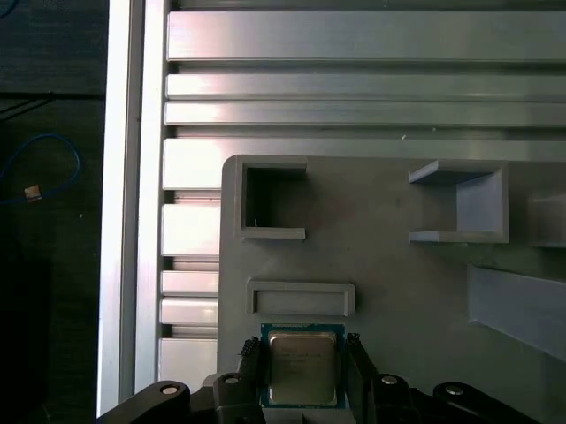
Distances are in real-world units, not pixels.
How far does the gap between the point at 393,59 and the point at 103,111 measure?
1122mm

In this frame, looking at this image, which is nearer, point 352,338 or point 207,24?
point 352,338

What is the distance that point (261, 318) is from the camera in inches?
7.76

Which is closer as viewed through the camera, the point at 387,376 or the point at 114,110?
the point at 387,376

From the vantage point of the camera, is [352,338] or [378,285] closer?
[352,338]

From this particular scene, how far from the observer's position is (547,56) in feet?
0.685

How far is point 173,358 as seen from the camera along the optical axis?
0.206 metres

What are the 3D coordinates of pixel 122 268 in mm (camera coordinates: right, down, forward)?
(-96, 31, 208)

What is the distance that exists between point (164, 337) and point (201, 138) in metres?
0.123

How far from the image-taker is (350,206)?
200 millimetres

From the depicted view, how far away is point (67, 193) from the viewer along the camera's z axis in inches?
42.99

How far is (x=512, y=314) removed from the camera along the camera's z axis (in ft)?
0.529

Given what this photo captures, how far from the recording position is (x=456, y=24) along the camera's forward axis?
0.211 metres

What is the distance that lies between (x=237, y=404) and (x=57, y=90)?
4.341 feet

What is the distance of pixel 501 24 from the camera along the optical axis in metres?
0.210

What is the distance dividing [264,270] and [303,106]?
0.101 m

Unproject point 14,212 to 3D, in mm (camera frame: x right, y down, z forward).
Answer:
(-847, -12, 1090)

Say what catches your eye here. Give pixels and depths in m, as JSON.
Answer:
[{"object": "grey fixture plate", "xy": [398, 291], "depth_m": 0.197}, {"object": "cpu", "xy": [301, 367], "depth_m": 0.148}, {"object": "low raised block", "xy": [301, 299], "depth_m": 0.190}]
